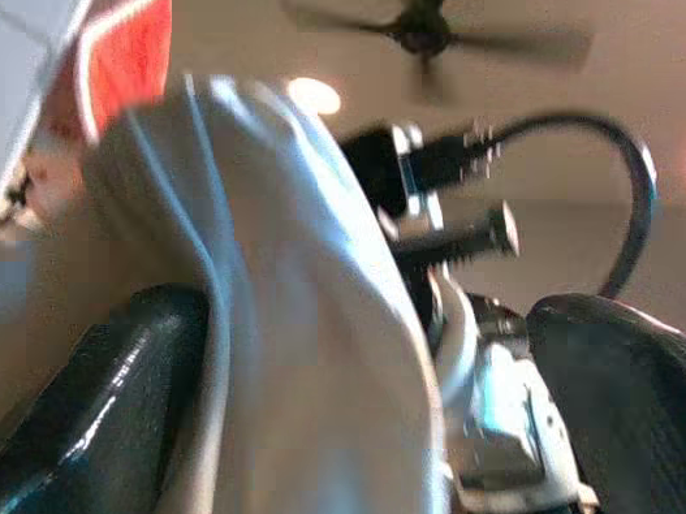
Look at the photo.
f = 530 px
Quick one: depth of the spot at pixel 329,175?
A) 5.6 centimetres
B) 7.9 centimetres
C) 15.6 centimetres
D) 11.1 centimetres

D)

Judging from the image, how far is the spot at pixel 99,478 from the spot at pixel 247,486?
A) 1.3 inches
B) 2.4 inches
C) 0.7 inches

A)

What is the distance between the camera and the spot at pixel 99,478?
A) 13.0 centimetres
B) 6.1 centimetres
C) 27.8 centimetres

B)

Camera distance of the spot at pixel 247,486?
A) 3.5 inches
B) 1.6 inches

A)

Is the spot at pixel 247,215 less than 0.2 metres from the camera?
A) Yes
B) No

A)

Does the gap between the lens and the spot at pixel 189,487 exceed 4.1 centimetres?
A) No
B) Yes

B)

